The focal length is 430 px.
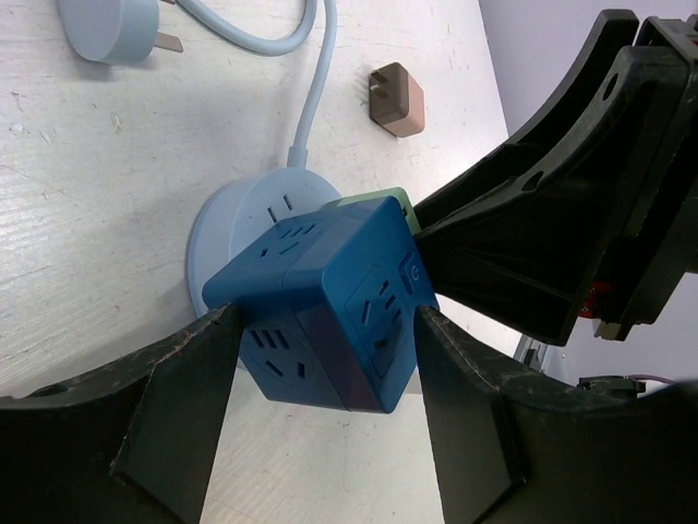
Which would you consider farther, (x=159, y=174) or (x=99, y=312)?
(x=159, y=174)

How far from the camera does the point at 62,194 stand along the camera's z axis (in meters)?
0.150

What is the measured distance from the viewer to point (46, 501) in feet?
0.194

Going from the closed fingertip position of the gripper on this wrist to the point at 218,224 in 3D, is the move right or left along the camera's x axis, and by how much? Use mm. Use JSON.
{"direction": "left", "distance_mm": 47}

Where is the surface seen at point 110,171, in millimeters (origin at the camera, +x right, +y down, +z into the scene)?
(-89, -36, 165)

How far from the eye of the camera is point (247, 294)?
14.2cm

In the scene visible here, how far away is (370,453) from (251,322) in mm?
176

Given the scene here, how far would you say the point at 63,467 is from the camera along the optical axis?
2.33 inches

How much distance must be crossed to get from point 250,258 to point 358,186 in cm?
15.9

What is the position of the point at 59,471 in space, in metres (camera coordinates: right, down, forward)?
(-0.039, 0.028, 0.059)

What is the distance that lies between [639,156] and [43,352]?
0.621ft

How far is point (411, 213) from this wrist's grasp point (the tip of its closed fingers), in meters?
0.064

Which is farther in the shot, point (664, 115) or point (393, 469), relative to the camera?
point (393, 469)

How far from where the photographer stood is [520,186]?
144 mm

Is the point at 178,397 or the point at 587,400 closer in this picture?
the point at 587,400

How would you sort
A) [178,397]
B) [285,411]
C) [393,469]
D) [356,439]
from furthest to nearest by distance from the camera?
[393,469] → [356,439] → [285,411] → [178,397]

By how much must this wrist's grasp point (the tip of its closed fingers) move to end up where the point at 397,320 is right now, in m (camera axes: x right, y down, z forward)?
(0.025, 0.002, 0.001)

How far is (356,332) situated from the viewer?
0.430 ft

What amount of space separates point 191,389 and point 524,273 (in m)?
0.122

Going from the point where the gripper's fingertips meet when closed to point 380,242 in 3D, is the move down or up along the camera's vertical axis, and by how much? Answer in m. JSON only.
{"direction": "up", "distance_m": 0.025}

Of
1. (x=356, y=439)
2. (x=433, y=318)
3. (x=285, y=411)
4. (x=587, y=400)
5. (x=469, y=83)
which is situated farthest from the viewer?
(x=469, y=83)

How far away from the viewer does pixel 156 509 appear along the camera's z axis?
8.7cm

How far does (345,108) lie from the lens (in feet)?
0.988

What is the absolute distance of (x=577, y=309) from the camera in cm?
15.1

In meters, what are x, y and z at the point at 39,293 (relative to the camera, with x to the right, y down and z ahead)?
(-0.101, 0.009, 0.142)

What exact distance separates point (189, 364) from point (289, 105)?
0.193m

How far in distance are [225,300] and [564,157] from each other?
4.65 inches
